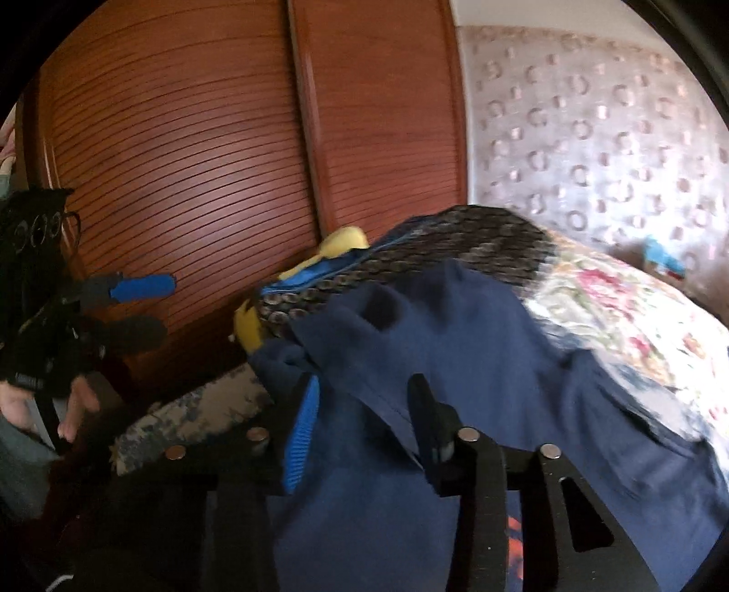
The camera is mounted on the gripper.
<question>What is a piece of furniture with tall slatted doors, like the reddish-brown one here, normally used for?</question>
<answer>Storing clothes and other belongings</answer>
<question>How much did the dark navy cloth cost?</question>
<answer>The photo can't tell me what the navy cloth cost.</answer>
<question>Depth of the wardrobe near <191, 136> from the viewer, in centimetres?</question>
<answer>45.0</answer>
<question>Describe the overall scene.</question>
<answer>A dark navy piece of cloth is spread over a surface covered in floral fabric, with other fabrics piled behind it. Reddish-brown slatted doors stand on the left, and a pale panel with a ring pattern is at the back right. Black gripper parts are visible in the foreground and at the left.</answer>
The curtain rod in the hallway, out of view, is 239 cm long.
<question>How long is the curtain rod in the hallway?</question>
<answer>239 cm</answer>
